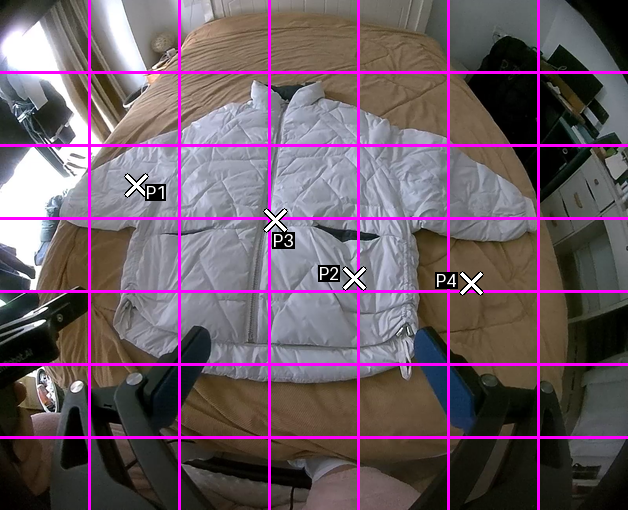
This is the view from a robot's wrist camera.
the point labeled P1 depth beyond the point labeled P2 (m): 0.086
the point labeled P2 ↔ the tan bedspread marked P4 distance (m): 0.253
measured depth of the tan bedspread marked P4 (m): 0.418
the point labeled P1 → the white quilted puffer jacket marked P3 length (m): 0.411
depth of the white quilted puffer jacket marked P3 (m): 0.457
